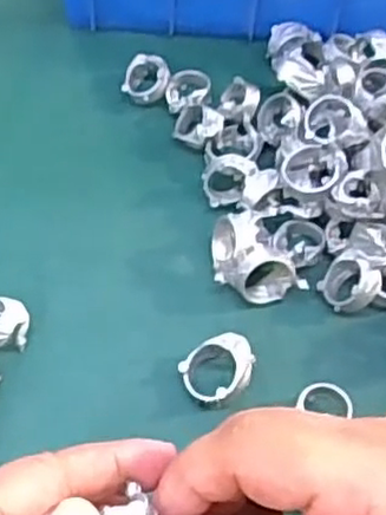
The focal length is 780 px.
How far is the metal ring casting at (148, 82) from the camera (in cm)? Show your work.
Endpoints: (154, 55), (137, 104)
Real span ~ 2.9 cm
Span in pixels = sqrt((154 - 137)**2 + (104 - 55)**2) = 52 px
Depth = focal length * real span / span in pixels = 780 * 2.9 / 52 = 43.5 cm
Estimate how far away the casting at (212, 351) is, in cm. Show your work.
Endpoints: (186, 390), (251, 347)
Real span ~ 3.4 cm
Span in pixels = sqrt((251 - 186)**2 + (390 - 347)**2) = 78 px
Depth = focal length * real span / span in pixels = 780 * 3.4 / 78 = 34.0 cm
